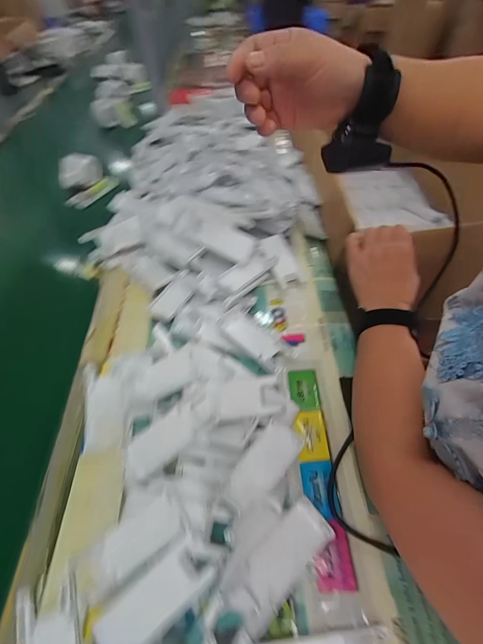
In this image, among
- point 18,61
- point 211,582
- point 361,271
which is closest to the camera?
point 211,582

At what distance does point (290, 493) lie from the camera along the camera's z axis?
0.287 m

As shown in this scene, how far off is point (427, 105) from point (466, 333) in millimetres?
227

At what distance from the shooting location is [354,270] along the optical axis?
39.5 cm

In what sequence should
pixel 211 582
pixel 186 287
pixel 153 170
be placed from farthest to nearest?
pixel 153 170, pixel 186 287, pixel 211 582

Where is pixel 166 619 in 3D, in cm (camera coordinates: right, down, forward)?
(-5.7, 22.7, 23.2)

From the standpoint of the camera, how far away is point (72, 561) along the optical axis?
0.858 ft

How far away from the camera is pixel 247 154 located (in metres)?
0.595

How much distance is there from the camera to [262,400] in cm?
32.0

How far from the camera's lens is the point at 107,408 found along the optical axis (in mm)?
348

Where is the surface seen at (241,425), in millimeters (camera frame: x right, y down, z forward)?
(0, 104, 311)

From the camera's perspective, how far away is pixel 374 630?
0.223 m

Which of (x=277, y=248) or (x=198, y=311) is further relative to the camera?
(x=277, y=248)

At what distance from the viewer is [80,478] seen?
30.9cm

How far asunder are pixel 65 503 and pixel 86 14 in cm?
267.5

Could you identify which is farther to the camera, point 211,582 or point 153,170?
point 153,170

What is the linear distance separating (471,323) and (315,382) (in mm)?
169

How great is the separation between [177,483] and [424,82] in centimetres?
43.8

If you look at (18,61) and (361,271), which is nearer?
(361,271)

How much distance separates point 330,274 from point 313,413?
0.228m

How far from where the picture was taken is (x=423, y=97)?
30.6cm

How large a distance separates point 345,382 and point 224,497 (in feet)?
0.609

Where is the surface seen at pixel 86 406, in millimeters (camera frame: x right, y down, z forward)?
(-172, 95, 352)
